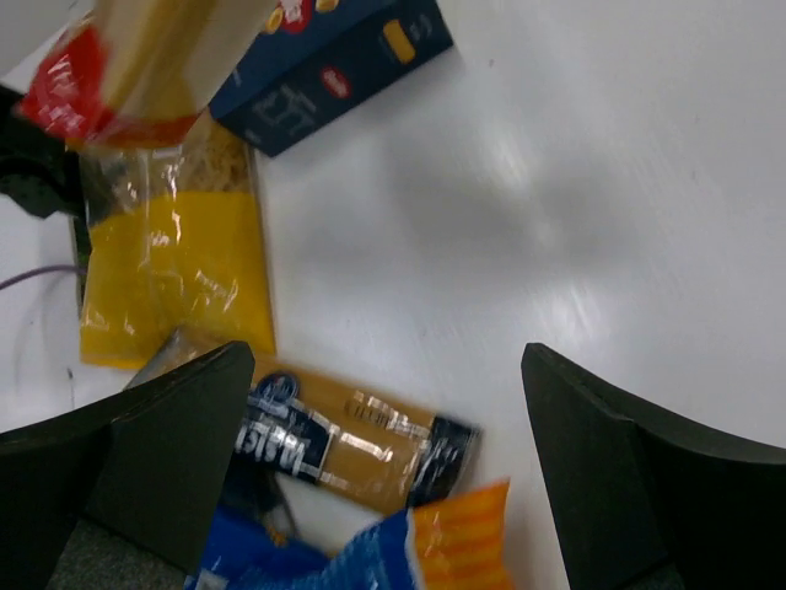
Input: Give me the depth of the dark blue pasta box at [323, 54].
Output: Roughly 361 mm.
Input: So is the dark blue pasta box left of the fingers, or right of them?
Output: Left.
